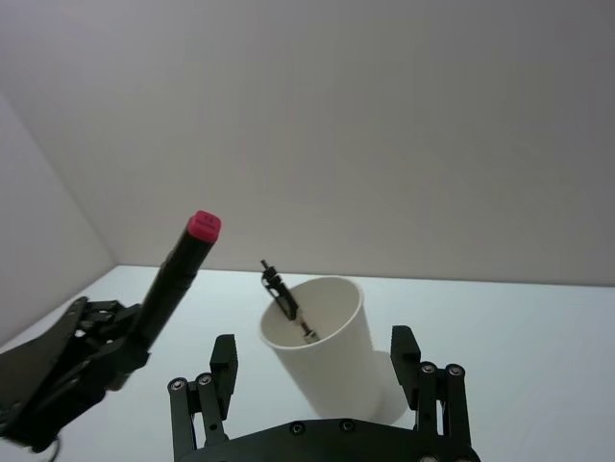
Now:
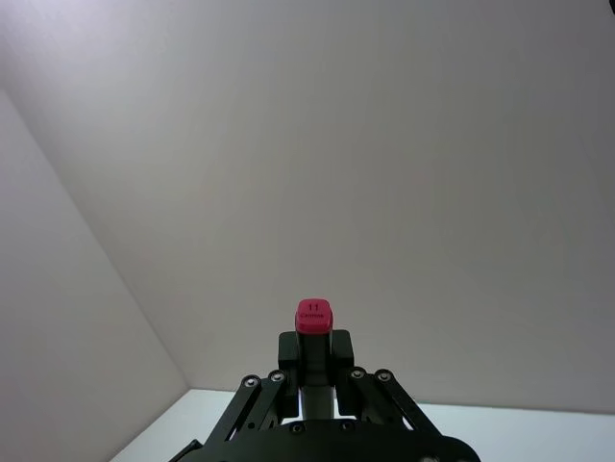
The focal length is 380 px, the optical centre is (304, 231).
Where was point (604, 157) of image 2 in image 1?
[580, 17]
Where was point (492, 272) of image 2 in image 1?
[442, 142]
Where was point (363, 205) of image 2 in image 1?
[323, 60]
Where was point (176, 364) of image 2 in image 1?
[103, 239]
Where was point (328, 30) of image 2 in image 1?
out of view
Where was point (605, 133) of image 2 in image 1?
out of view
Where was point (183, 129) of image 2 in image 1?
out of view
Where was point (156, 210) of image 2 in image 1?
[77, 54]
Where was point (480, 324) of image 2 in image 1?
[421, 196]
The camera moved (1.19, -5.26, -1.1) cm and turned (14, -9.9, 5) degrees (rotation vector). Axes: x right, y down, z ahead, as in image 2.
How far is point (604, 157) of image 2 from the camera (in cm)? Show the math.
In image 1: (580, 17)
Lens distortion: small
With the camera's turn undone = (580, 17) rotated by (-14, 9.9, -5) degrees = (636, 80)
Disparity in y = 80 - 157 = -77 px
Pixels from centre = 80 - 231 = -151 px
Depth = (focal length · move down - pixels from centre · move ahead) / disparity = (380 · (-5.26) - (-151) · (-1.1)) / (-77) = (-1998.8 - 166.1) / (-77) = -2164.9 / (-77) = 28.1 cm
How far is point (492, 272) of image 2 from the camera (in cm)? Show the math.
In image 1: (442, 142)
Lens distortion: small
With the camera's turn undone = (442, 142) rotated by (-14, 9.9, -5) degrees = (511, 218)
Disparity in y = 218 - 272 = -54 px
Pixels from centre = 218 - 231 = -13 px
Depth = (focal length · move down - pixels from centre · move ahead) / disparity = (380 · (-5.26) - (-13) · (-1.1)) / (-54) = (-1998.8 - 14.3) / (-54) = -2013.1 / (-54) = 37.3 cm
